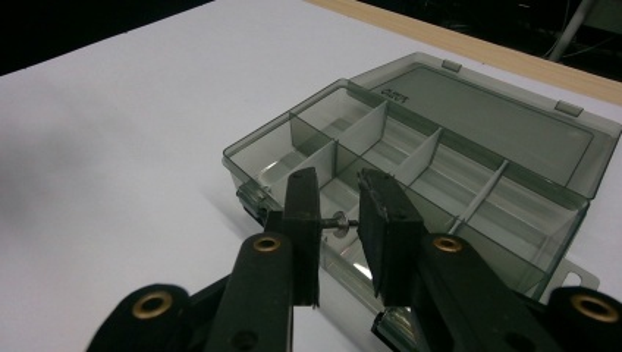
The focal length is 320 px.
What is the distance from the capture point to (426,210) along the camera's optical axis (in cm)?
19.4

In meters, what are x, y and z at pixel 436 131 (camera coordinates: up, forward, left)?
(0.032, 0.228, -0.090)

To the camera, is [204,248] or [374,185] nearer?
[374,185]

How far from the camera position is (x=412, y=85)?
324 mm

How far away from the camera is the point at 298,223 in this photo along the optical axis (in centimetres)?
7.4

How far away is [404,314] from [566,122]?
254mm

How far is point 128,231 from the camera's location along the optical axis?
230 millimetres

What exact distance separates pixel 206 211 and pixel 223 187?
2.5cm

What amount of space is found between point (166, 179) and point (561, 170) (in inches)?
12.46

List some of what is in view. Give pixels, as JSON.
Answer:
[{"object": "small screw", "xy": [341, 219]}]

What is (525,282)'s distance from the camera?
163mm

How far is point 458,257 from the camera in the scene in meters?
0.07

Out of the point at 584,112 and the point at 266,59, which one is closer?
the point at 584,112

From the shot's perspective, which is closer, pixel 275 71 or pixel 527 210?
pixel 527 210

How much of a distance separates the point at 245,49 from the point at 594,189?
1.233ft

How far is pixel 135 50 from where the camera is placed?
40.7cm

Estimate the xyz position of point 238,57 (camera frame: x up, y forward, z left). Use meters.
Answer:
(0.144, 0.389, 0.088)

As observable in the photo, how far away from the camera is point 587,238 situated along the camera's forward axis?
0.707 feet
